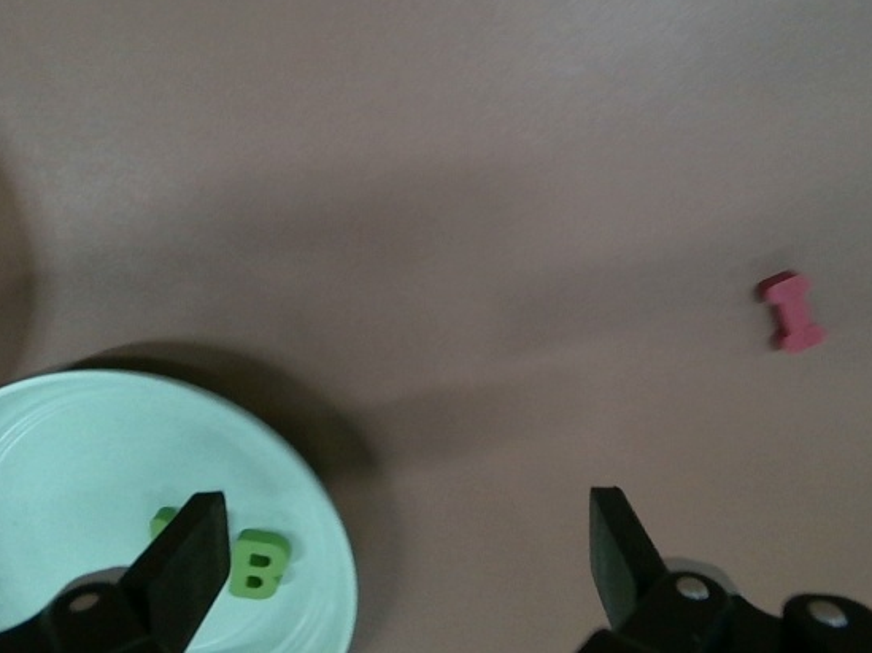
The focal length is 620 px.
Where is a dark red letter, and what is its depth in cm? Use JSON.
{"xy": [790, 313], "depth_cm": 25.0}
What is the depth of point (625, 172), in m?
0.244
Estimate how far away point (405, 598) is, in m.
0.294
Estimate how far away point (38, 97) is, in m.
0.239
